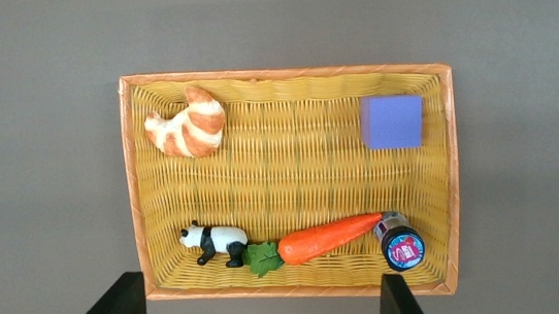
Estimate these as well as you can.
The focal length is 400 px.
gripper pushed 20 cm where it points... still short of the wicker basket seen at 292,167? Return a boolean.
true

